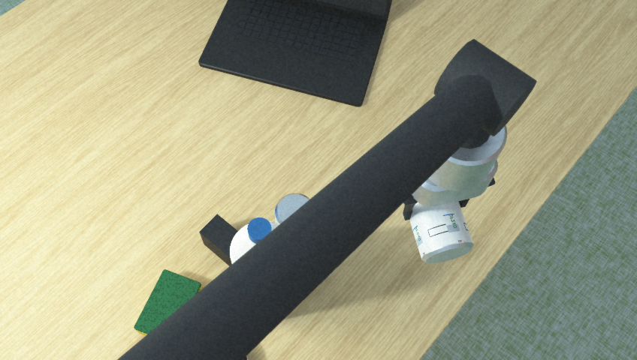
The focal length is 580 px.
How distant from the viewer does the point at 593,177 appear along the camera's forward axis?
78.77 inches

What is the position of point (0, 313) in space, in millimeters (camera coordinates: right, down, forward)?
(-530, 223, 967)

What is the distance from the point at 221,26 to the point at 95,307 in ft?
2.074

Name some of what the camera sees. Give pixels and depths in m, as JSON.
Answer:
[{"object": "laptop", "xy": [300, 44], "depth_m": 1.236}]

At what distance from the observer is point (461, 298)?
101.1 cm

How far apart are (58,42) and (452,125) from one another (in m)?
1.073

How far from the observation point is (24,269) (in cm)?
100.3

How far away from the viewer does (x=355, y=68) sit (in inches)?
47.80

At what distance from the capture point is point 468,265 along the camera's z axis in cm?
103.8

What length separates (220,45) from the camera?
1228 mm

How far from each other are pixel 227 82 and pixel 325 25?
253 millimetres

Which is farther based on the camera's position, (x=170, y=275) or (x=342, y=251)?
(x=170, y=275)

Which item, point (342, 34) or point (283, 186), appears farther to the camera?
point (342, 34)

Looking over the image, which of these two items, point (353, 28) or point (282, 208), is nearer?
point (282, 208)

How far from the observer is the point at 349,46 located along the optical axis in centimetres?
123.9

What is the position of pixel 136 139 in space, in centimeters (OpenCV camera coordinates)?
(-35.4, -8.0, 112.9)

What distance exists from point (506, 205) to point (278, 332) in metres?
0.486

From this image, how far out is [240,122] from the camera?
115.6 cm
